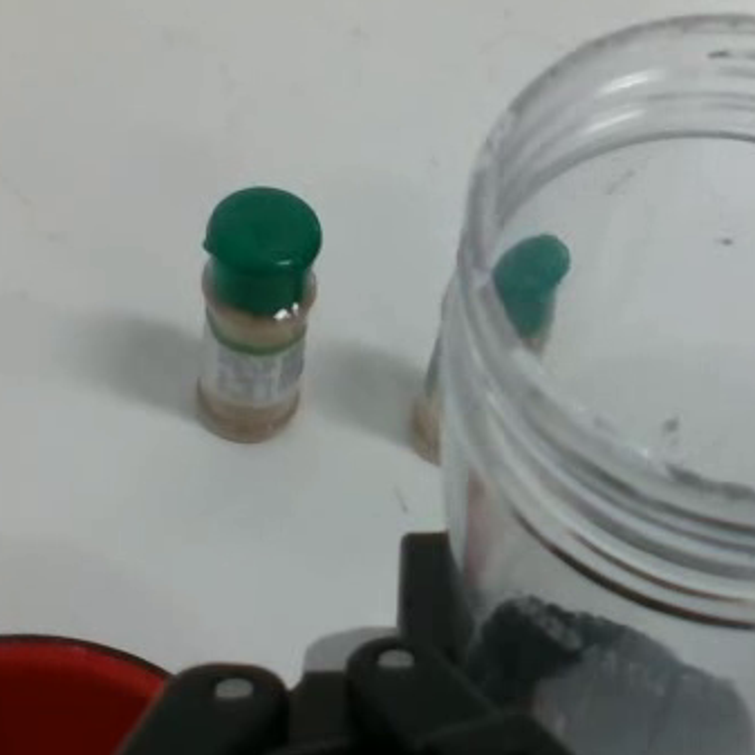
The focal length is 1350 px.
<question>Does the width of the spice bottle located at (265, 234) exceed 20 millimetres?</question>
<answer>yes</answer>
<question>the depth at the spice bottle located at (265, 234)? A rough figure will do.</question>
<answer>approx. 17 inches</answer>
